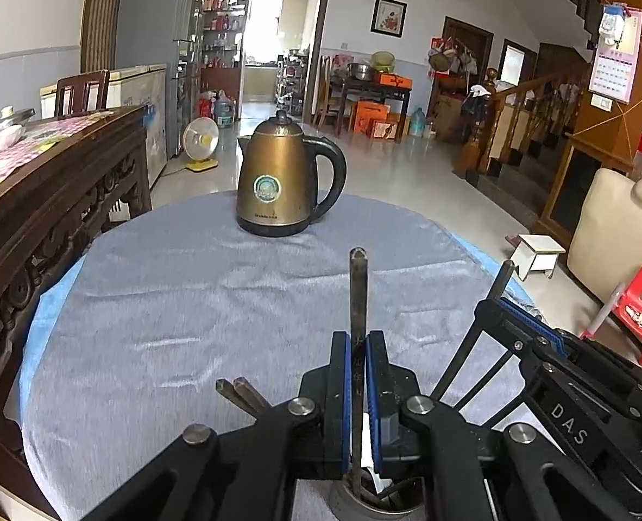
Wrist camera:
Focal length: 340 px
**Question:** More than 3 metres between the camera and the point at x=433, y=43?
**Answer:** Yes

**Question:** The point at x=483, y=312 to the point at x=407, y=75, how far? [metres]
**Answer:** Approximately 4.93 metres.

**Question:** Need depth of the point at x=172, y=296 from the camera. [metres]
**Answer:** The camera is 0.46 metres from the point at x=172, y=296.

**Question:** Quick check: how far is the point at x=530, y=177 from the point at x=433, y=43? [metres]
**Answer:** Approximately 2.73 metres.

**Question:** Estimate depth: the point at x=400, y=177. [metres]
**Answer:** The point at x=400, y=177 sits about 2.83 metres away.

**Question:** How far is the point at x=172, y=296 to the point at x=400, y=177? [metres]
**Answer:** approx 2.65 metres

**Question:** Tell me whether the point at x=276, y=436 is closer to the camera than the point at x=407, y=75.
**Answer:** Yes

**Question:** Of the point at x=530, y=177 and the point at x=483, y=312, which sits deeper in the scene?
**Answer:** It's the point at x=530, y=177.

